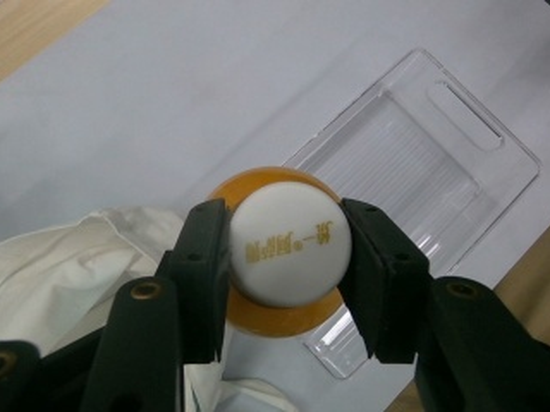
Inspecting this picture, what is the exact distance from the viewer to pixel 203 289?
0.234 feet

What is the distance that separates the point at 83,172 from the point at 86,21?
6.50 inches

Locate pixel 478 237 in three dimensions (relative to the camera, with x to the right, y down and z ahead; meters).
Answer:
(0.208, 0.033, 0.398)

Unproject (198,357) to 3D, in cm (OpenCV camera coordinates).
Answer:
(-1.6, 3.1, 7.4)

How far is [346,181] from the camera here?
38.9 cm

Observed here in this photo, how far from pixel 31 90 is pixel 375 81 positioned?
360mm

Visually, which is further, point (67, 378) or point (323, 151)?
point (323, 151)

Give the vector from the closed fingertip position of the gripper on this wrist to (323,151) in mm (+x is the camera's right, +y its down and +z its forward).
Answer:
(49, -63, 277)

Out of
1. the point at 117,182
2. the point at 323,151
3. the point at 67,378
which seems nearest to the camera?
the point at 67,378

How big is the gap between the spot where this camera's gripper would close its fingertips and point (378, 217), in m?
0.031

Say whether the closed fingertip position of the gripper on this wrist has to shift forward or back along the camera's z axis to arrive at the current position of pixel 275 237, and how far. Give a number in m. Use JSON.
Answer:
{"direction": "back", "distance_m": 0.023}

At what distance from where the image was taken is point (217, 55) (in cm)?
39.4

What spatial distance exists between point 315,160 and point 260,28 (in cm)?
15.9

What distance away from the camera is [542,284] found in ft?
1.620

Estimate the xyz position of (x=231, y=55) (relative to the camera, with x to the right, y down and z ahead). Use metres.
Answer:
(-0.047, -0.161, 0.396)

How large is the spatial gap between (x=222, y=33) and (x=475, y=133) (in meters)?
0.294

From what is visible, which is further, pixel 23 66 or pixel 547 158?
pixel 547 158

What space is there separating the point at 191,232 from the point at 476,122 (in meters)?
0.424

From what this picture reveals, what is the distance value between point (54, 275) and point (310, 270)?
0.243m

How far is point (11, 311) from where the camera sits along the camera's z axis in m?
0.256

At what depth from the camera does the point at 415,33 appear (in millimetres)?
430

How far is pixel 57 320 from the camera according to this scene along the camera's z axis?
0.875ft

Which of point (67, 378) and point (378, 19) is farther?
point (378, 19)

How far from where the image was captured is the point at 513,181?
1.364ft

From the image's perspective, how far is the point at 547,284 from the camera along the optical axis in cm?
49.4

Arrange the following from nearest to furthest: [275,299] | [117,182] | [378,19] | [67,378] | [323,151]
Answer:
[67,378] → [275,299] → [117,182] → [323,151] → [378,19]

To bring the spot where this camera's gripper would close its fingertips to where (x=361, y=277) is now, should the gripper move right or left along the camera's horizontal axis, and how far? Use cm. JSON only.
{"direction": "right", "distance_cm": 1.9}
